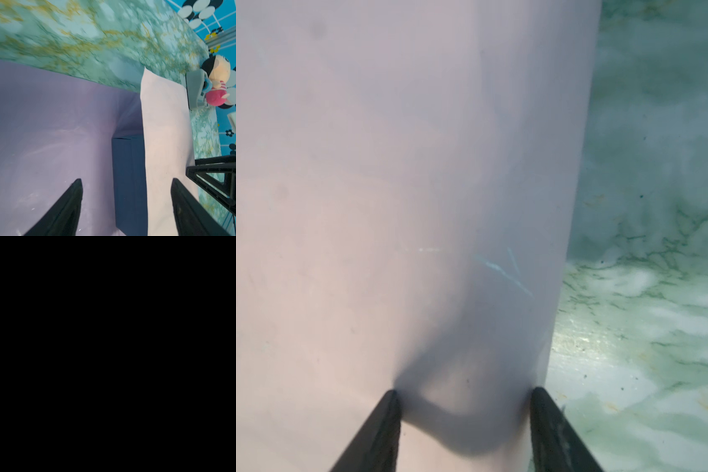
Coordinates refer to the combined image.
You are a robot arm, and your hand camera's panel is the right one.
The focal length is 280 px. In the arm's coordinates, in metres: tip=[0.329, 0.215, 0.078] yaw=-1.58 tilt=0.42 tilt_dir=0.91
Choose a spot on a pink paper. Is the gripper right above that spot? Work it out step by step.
Pink paper: pixel (365, 173)
Spot straight below the gripper: (461, 403)
Error right in the picture ≈ -0.024 m
Error up in the picture ≈ 0.071 m
Picture right, in the arm's axes = (cos(yaw), sin(yaw)) = (cos(-1.58), sin(-1.58)) = (-0.009, -1.000)
Picture up, in the arm's axes = (-sin(yaw), cos(yaw)) = (1.000, -0.009)
Move = error right × picture right + error up × picture up = -0.024 × (-0.009, -1.000) + 0.071 × (1.000, -0.009) = (0.071, 0.023) m
New position = tip + move = (0.329, 0.215) + (0.071, 0.023) = (0.400, 0.238) m
Length of the move = √(0.071² + 0.023²) = 0.075 m
Lined up (within 0.02 m)? 0.075 ≥ 0.02, so no
